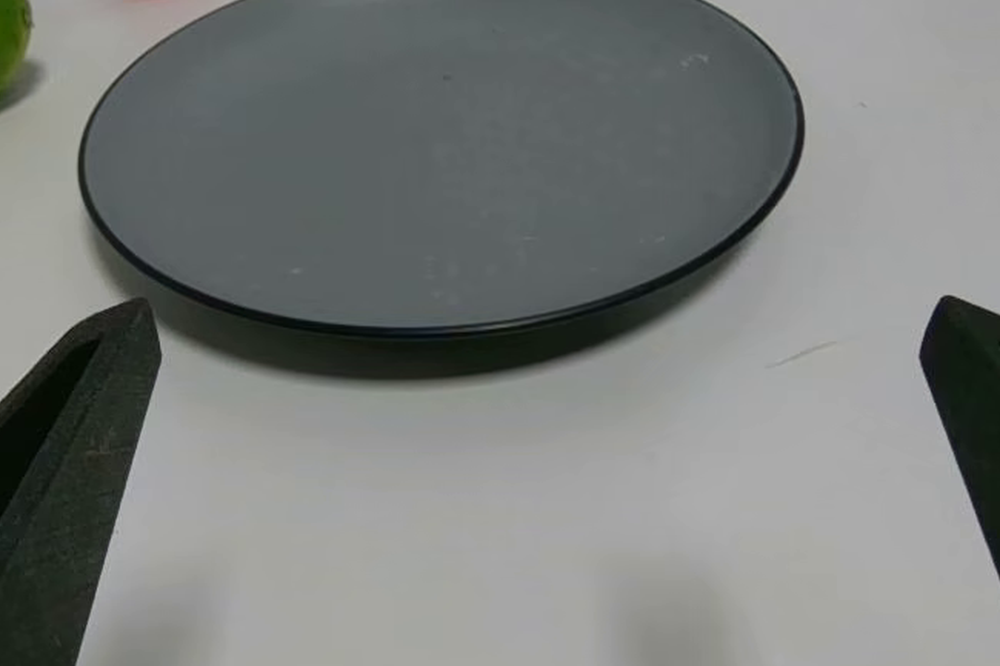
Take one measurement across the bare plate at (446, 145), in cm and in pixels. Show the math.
True size ≈ 21.5 cm
Edges: (82, 146), (799, 146)
Size in pixels = 799 - 82 = 717 px
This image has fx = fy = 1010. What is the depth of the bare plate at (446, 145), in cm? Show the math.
Depth = focal length · true size / size in pixels = 1010 · 21.5 / 717 = 30.3 cm
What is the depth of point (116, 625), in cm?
20.5
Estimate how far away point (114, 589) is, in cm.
21.2
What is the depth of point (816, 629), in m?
0.20
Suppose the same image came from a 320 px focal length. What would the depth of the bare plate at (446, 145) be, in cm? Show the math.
Depth = focal length · true size / size in pixels = 320 · 21.5 / 717 = 9.6 cm
